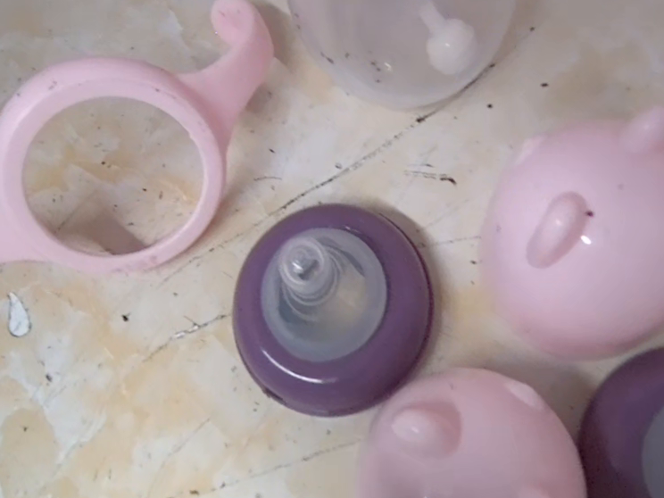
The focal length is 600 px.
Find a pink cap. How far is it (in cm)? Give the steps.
Position in the image: (596, 235)
Endpoints: (569, 126), (621, 352)
Span in pixels = sqrt((621 - 569)^2 + (352 - 126)^2) = 232 px
Actual span: about 6.4 cm
Depth = focal length * actual span / span in pixels = 600 * 6.4 / 232 = 16.6 cm
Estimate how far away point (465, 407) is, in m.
0.15
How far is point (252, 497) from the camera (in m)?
0.20
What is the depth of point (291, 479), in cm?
19.8
